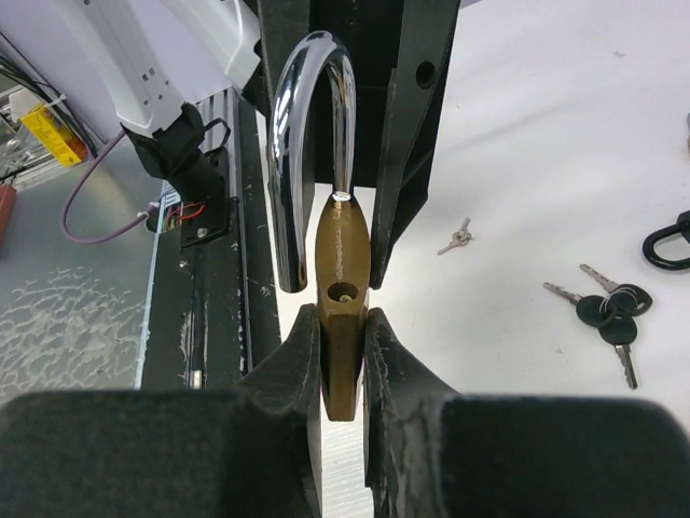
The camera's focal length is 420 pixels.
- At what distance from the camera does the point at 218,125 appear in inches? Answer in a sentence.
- Relative to the camera, the point at 218,125 sits at a depth of 29.0 inches.
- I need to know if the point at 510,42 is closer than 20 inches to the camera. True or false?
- False.
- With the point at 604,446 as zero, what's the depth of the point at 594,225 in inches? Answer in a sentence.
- The extra depth of the point at 594,225 over the point at 604,446 is 14.4 inches.
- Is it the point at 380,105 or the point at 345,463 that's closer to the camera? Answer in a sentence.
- Depth-wise, of the point at 380,105 and the point at 345,463, the nearer is the point at 380,105.
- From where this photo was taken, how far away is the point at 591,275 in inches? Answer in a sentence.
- The z-distance from the camera to the point at 591,275 is 14.6 inches.
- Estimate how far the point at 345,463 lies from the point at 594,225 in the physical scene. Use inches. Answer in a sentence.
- The real-world distance between the point at 594,225 and the point at 345,463 is approximately 12.4 inches.
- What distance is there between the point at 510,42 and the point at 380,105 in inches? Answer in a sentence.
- The segment joining the point at 510,42 and the point at 380,105 has a length of 21.7 inches.
